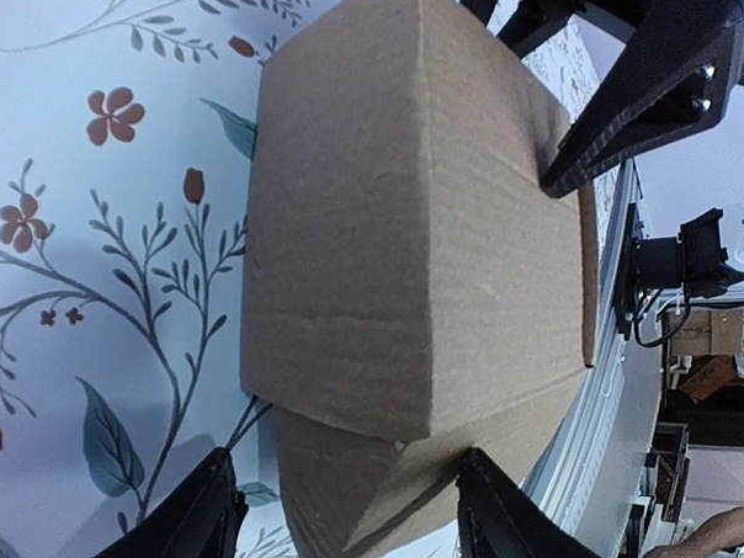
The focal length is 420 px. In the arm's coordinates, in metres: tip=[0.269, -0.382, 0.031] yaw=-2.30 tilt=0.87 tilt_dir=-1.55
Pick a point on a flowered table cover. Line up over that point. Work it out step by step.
Flowered table cover: at (107, 80)
Where the gripper would land: (347, 472)
Offset right in the image ≈ -0.056 m
Offset up in the image ≈ 0.097 m
Image right, in the arm's axes = (cos(yaw), sin(yaw)) = (cos(-2.30), sin(-2.30)) = (-0.666, -0.746)
Image up, in the arm's axes = (-sin(yaw), cos(yaw)) = (0.746, -0.666)
Move = offset right * image right + offset up * image up = -0.056 * (-0.666, -0.746) + 0.097 * (0.746, -0.666) = (0.110, -0.023) m
Target = tip + move = (0.269, -0.382) + (0.110, -0.023) = (0.379, -0.405) m
Distance to move = sqrt(0.110^2 + (-0.023)^2) = 0.112 m
Lined up already (within 0.02 m)? 0.112 >= 0.02, so no
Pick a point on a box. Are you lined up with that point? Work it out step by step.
Box: at (419, 298)
Where the gripper would land: (347, 472)
Offset right in the image ≈ -0.009 m (measured in the arm's xy plane; from this camera angle, the point appears right of the landing spot)
Offset up in the image ≈ 0.042 m
Image right, in the arm's axes = (cos(yaw), sin(yaw)) = (cos(-2.30), sin(-2.30)) = (-0.666, -0.746)
Image up, in the arm's axes = (-sin(yaw), cos(yaw)) = (0.746, -0.666)
Move = offset right * image right + offset up * image up = -0.009 * (-0.666, -0.746) + 0.042 * (0.746, -0.666) = (0.037, -0.021) m
Target = tip + move = (0.269, -0.382) + (0.037, -0.021) = (0.306, -0.403) m
Distance to move = sqrt(0.037^2 + (-0.021)^2) = 0.043 m
Lined up (within 0.02 m)? 0.043 >= 0.02, so no
